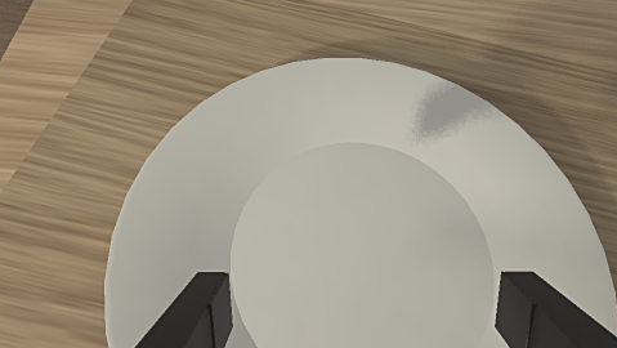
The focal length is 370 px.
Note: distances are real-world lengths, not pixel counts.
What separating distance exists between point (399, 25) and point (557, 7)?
0.468 feet

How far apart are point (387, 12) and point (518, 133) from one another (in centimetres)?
13.9

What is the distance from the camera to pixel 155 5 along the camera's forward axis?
0.27 meters

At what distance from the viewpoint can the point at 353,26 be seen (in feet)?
0.91

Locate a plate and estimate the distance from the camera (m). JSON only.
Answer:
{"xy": [353, 245], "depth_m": 0.194}

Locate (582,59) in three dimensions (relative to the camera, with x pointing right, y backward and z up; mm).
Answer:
(209, -282, 87)

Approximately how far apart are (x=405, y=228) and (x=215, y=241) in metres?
0.10

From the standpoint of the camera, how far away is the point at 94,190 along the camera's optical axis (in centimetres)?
20.3

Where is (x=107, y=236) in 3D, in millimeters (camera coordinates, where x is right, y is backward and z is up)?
(-102, -191, -32)

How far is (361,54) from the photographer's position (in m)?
0.27

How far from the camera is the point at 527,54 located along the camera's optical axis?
0.914ft

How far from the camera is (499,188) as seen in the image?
210mm

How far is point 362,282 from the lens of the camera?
0.18m

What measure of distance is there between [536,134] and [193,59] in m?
0.23

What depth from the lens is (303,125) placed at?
0.22 meters
